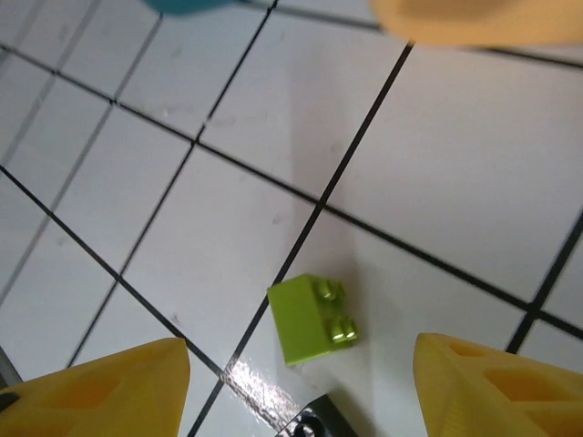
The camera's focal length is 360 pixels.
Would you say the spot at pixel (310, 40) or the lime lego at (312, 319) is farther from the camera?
The spot at pixel (310, 40)

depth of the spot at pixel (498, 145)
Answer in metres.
0.154 metres

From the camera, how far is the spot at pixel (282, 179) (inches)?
7.7 inches

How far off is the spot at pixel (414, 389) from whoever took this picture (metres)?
0.145 metres

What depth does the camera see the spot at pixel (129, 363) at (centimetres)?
7.5 centimetres

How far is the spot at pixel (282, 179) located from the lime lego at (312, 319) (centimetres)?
8.5 centimetres

